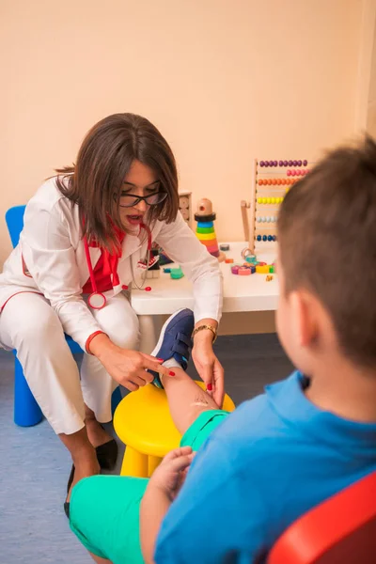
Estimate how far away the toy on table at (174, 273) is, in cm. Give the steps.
Endpoints: (163, 272), (182, 270)
Actual size ≈ 6.2 cm
Apparent size = √((182 - 163)² + (272 - 270)²) = 19 px
Focal length ≈ 510 px
Distance = focal length · actual size / apparent size = 510 · 6.2 / 19 = 166.4 cm
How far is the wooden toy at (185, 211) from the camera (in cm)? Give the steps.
Endpoints: (189, 192), (190, 226)
Actual size ≈ 12.4 cm
Apparent size = √((190 - 189)² + (226 - 192)²) = 34 px
Distance = focal length · actual size / apparent size = 510 · 12.4 / 34 = 186.0 cm
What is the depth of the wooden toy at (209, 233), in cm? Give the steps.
Endpoints: (205, 198), (219, 261)
Actual size ≈ 22.6 cm
Apparent size = √((219 - 205)² + (261 - 198)²) = 65 px
Distance = focal length · actual size / apparent size = 510 · 22.6 / 65 = 177.3 cm
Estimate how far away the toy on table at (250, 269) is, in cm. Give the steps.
Endpoints: (232, 265), (274, 272)
Actual size ≈ 14.3 cm
Apparent size = √((274 - 232)² + (272 - 265)²) = 43 px
Distance = focal length · actual size / apparent size = 510 · 14.3 / 43 = 169.6 cm
